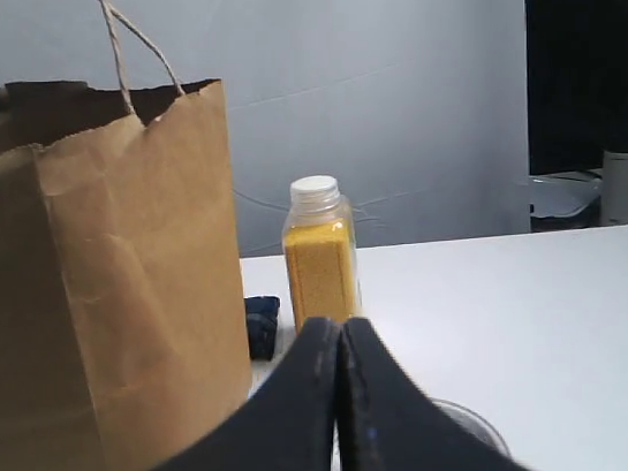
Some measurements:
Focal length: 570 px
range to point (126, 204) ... 279 mm
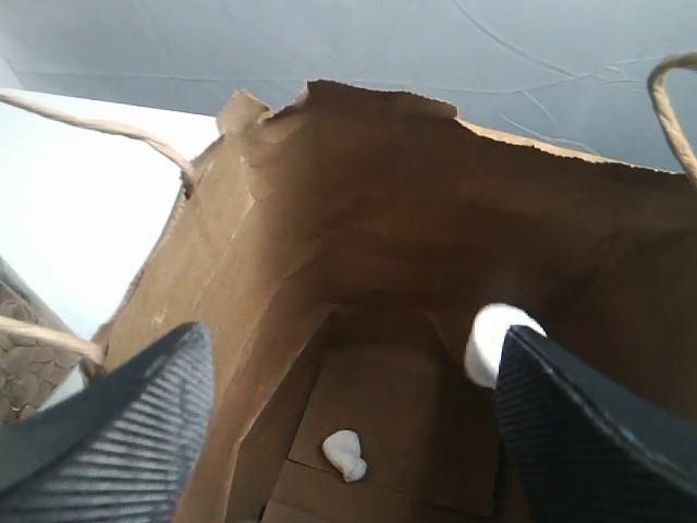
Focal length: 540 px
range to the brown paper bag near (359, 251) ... 307 mm
